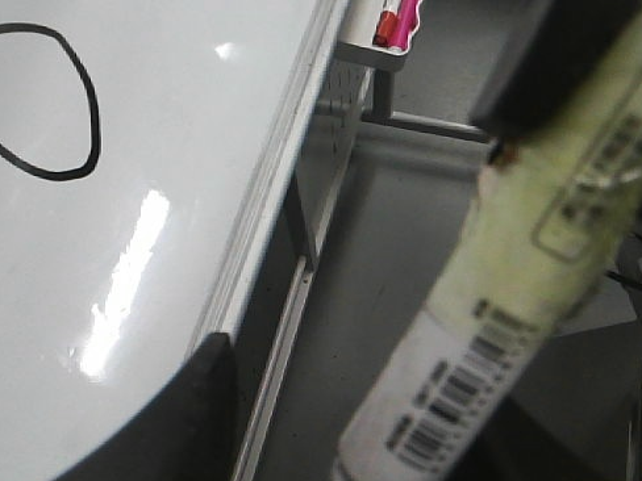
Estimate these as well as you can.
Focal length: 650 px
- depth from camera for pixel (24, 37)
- Somewhere near 277 mm.
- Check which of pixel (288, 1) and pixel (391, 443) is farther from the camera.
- Farther: pixel (288, 1)
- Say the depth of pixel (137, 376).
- Looks like 277 mm.
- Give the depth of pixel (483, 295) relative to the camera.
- Approximately 77 mm.
